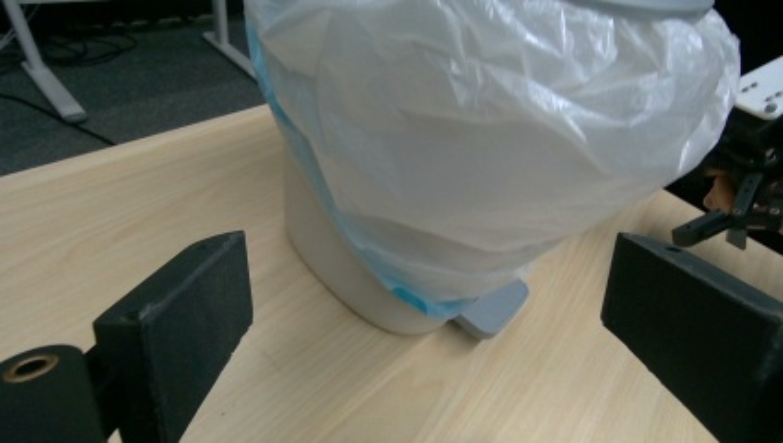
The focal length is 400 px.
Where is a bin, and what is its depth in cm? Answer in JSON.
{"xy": [481, 157], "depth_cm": 14.6}
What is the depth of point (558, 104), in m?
0.121
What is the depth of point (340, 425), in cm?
25.2
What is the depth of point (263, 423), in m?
0.243
